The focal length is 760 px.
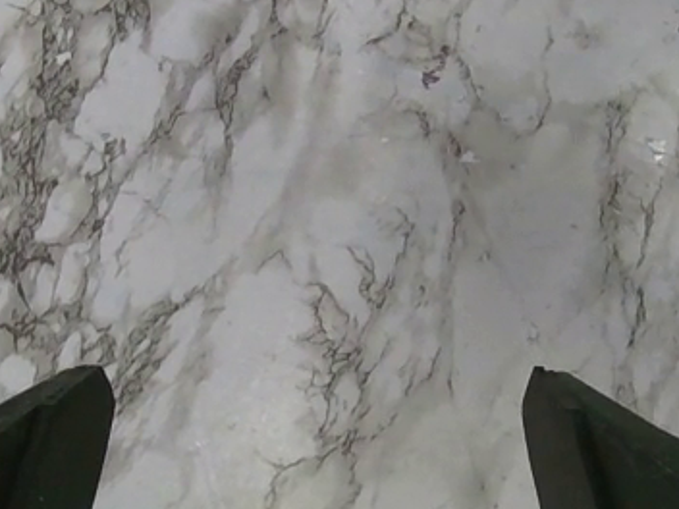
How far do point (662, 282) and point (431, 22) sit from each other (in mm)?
179

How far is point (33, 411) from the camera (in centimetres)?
11.6

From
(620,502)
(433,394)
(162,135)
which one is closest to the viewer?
(620,502)

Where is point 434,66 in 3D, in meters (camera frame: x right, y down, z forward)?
(0.050, -0.098, 0.399)

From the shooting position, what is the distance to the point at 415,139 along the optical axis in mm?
395

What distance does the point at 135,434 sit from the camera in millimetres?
388

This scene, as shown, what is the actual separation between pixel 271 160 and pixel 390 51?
8.5 cm

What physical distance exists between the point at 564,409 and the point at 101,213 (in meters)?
0.324

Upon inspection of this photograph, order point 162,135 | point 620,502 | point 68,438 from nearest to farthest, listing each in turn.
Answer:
1. point 620,502
2. point 68,438
3. point 162,135

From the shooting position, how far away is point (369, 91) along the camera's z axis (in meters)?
0.400

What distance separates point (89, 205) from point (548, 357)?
25.2 centimetres

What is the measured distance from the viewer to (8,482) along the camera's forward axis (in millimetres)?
106

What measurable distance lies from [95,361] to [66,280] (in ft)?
0.150

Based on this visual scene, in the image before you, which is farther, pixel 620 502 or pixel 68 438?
pixel 68 438

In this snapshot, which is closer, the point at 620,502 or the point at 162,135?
the point at 620,502

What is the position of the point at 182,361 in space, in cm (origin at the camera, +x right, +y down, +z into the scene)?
(-8.1, 5.6, 39.1)

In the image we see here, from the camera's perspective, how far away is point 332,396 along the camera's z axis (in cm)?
38.4

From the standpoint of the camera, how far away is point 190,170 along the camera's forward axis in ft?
1.318

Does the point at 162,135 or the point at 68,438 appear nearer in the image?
the point at 68,438

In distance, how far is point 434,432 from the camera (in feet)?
1.241

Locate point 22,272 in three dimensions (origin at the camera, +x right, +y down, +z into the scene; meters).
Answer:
(-0.168, 0.010, 0.402)

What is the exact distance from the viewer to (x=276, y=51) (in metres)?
0.406
